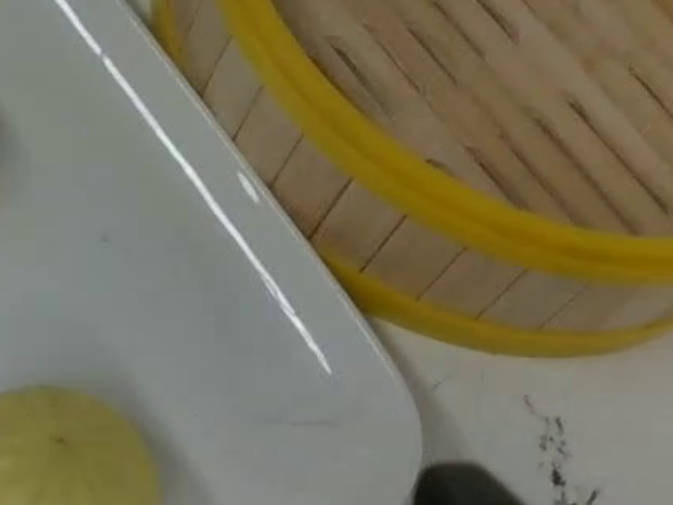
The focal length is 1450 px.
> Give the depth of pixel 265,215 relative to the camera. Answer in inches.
16.6 inches
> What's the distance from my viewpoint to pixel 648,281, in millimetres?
412 millimetres
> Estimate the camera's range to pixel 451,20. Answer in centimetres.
46.5 centimetres
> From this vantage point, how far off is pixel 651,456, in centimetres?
45.1 centimetres
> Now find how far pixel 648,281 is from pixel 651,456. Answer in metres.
0.066 metres
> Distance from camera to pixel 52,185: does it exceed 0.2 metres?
yes
